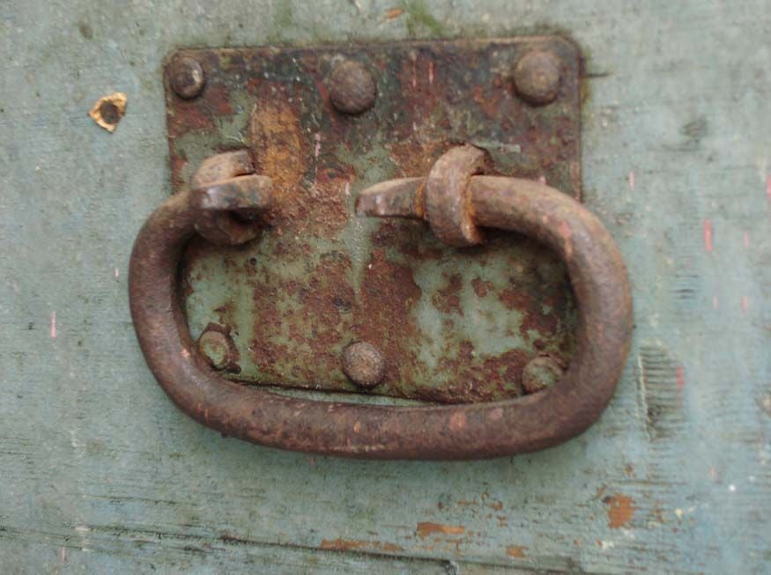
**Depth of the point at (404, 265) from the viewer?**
0.288 m

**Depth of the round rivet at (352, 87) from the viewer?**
0.283 m

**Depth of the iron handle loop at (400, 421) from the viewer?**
0.277 m

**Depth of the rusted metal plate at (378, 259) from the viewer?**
0.290 m

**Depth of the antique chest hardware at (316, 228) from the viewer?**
0.295 m

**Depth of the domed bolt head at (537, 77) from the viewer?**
0.271 m

